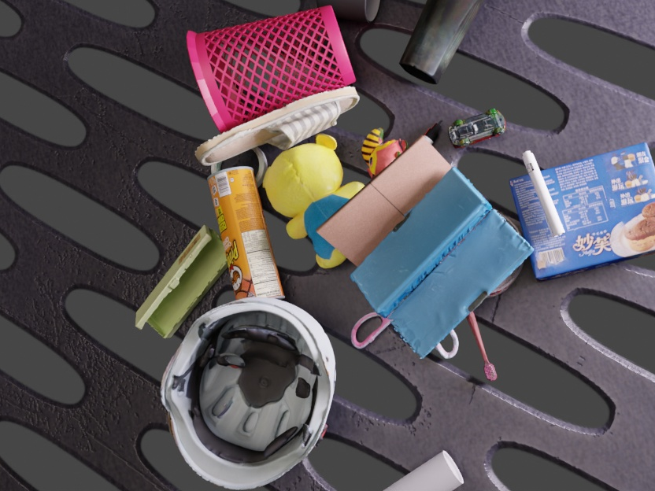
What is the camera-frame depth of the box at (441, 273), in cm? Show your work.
Opposite edges: (375, 312), (488, 202)
Physical size across the view: about 22.7 cm
Size in pixels = sqrt((488 - 375)^2 + (312 - 202)^2) = 158 px
Focal length: about 720 px
Distance from the camera = focal length * physical size / size in pixels = 720 * 22.7 / 158 = 103.4 cm
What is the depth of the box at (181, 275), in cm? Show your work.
Opposite edges: (215, 232), (138, 329)
Physical size across the view: about 20.2 cm
Size in pixels = sqrt((215 - 138)^2 + (329 - 232)^2) = 124 px
Distance from the camera = focal length * physical size / size in pixels = 720 * 20.2 / 124 = 117.3 cm
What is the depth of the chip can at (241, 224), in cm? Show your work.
Opposite edges: (228, 168), (260, 297)
Physical size across the view: about 21.0 cm
Size in pixels = sqrt((260 - 228)^2 + (297 - 168)^2) = 133 px
Distance from the camera = focal length * physical size / size in pixels = 720 * 21.0 / 133 = 113.7 cm
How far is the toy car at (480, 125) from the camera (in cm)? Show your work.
Opposite edges: (449, 137), (505, 118)
Physical size across the view: about 9.3 cm
Size in pixels = sqrt((505 - 449)^2 + (137 - 118)^2) = 59 px
Distance from the camera = focal length * physical size / size in pixels = 720 * 9.3 / 59 = 113.5 cm
